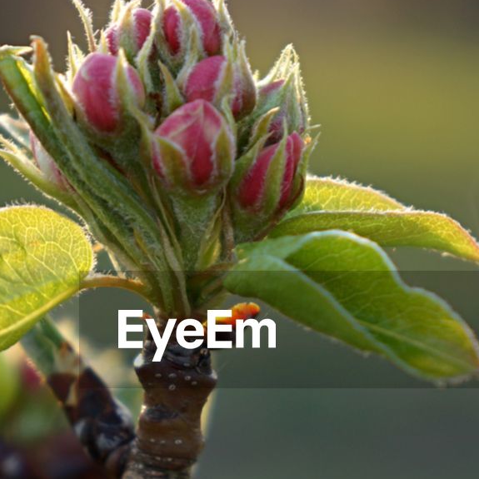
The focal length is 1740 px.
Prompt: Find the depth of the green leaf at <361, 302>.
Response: 14.7 centimetres

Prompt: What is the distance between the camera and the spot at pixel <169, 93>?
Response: 15.4 centimetres

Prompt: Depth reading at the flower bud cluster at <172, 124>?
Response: 14.9 centimetres

